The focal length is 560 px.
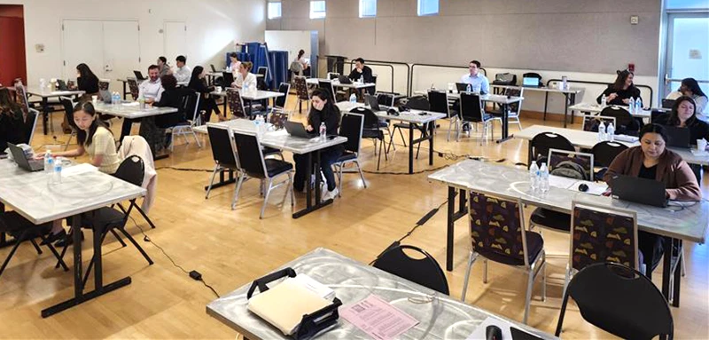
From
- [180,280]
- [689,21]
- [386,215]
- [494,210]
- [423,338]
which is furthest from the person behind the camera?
[689,21]

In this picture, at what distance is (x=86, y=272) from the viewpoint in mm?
3873

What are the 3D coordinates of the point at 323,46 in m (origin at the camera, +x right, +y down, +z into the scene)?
(-0.87, -3.50, 15.91)

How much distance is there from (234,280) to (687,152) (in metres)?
4.14

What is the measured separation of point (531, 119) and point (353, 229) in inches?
309

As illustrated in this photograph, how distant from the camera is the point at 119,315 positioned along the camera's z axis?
11.4ft

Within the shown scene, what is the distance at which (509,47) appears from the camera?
1202 centimetres

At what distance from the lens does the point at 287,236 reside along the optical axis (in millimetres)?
4855

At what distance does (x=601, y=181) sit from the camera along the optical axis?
5.35m

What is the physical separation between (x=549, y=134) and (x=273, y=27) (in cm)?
1281

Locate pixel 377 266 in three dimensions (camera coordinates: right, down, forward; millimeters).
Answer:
(106, 453, 2627)

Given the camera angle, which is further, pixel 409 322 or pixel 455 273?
pixel 455 273

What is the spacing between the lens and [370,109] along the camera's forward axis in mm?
7332

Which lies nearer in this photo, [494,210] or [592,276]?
[592,276]

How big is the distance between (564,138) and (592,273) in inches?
128

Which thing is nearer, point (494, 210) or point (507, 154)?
point (494, 210)

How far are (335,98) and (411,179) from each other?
503 cm

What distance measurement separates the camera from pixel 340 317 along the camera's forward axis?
82.9 inches

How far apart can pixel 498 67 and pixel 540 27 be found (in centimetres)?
120

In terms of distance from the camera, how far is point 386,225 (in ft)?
16.9

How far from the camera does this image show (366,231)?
16.4ft

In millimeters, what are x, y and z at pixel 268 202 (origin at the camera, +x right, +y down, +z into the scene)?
(-894, 339, 5793)

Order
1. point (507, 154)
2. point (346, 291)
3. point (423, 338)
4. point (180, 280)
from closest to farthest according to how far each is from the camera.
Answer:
point (423, 338), point (346, 291), point (180, 280), point (507, 154)
